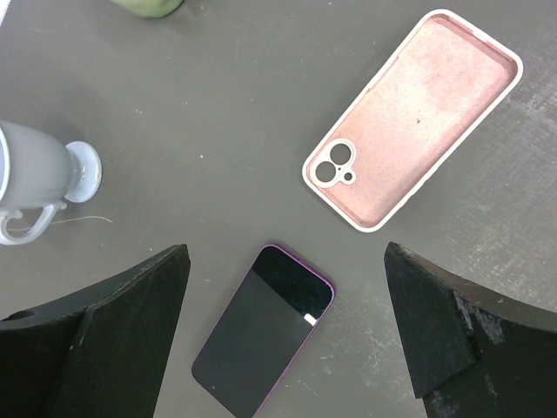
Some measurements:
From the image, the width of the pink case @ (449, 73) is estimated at 76 millimetres.
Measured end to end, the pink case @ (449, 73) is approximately 152 millimetres.
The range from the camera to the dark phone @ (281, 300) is 275 millimetres.
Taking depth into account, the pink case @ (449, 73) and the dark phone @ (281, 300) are 207 millimetres apart.
